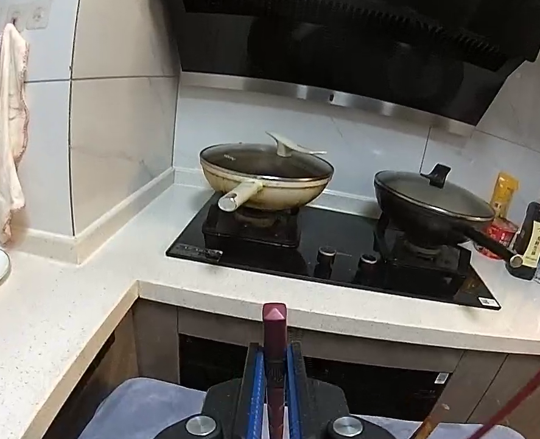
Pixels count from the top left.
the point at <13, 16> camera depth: 0.516m
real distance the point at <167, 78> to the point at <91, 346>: 0.787m
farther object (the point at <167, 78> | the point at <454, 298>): the point at <167, 78>
